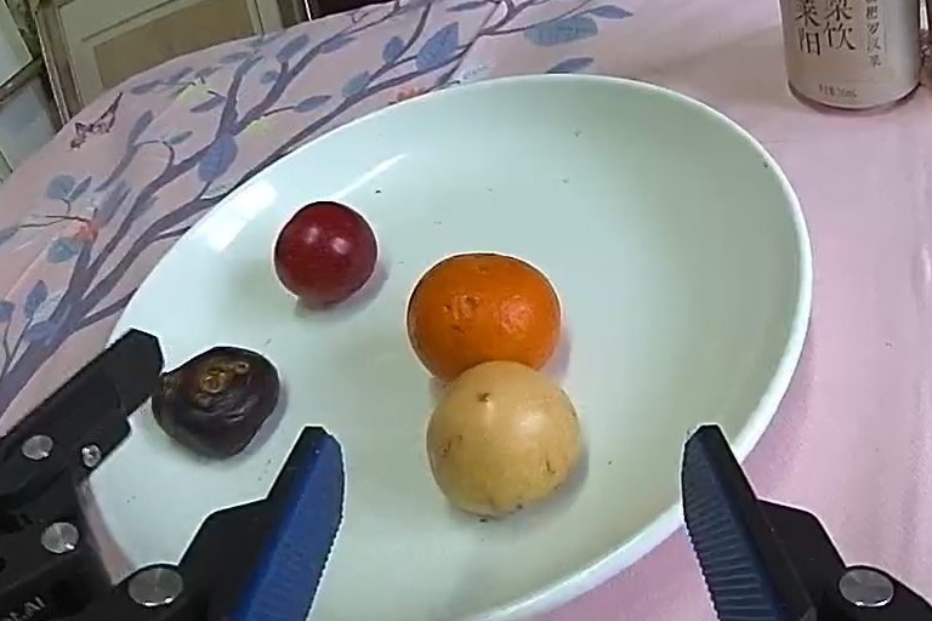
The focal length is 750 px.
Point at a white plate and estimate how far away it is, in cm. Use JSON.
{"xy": [706, 180], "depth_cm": 26.4}
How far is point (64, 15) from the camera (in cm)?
123.4
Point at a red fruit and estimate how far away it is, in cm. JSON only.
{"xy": [327, 252], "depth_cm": 27.6}
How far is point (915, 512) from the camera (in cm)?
16.9
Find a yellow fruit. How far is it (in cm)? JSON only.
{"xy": [503, 437], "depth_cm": 18.4}
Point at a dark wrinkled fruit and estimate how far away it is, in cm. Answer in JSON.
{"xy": [217, 400], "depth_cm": 23.7}
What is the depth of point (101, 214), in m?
0.447
